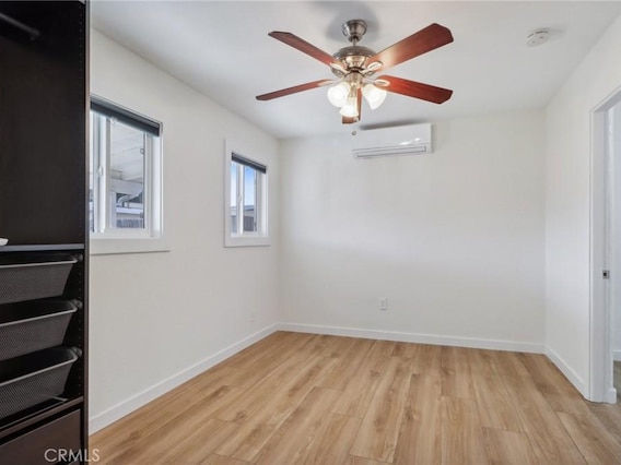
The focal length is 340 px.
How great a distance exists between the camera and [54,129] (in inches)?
55.2

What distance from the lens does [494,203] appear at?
11.0 feet

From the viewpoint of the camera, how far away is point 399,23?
186 cm

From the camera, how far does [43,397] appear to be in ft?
4.24

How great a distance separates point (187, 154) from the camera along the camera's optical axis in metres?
2.75

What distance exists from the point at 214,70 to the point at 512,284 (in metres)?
3.31

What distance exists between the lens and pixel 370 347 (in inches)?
137

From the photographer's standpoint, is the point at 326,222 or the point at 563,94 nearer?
the point at 563,94

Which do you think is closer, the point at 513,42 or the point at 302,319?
the point at 513,42

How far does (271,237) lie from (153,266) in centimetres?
177

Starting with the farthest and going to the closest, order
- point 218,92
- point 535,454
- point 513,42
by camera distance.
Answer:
point 218,92, point 513,42, point 535,454

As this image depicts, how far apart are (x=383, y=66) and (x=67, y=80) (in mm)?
1447

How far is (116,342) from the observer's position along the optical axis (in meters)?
2.15

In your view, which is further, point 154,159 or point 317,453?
point 154,159

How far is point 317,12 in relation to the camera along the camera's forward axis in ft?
5.90

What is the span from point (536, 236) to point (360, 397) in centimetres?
235

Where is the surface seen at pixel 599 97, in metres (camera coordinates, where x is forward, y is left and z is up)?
(2.07, -1.85, 0.86)

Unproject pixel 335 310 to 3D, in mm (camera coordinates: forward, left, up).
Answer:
(3970, -298, -927)

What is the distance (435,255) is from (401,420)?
1.91 meters

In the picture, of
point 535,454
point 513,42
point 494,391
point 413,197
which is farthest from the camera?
point 413,197

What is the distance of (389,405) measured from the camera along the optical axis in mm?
2261

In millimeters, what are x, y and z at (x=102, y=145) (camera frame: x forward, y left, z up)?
(2192, 1322, 554)

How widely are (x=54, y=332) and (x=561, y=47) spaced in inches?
123
